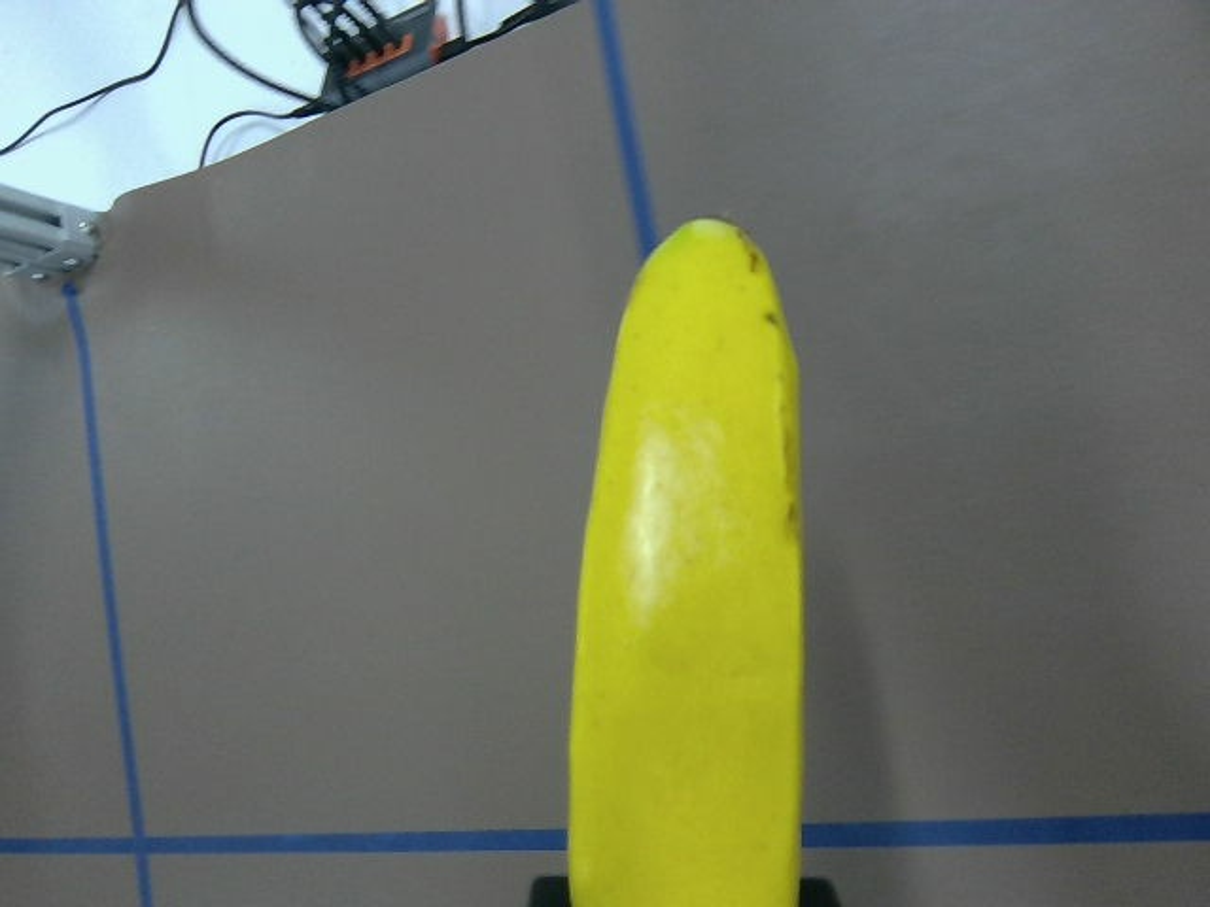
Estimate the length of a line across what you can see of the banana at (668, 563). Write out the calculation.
Actual size: about 3.0 cm
Edge pixels: (583, 563), (800, 563)
Size in the image = 800 - 583 = 217 px
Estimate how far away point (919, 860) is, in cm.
34.7
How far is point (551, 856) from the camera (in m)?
0.41
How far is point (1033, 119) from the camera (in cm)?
34.2
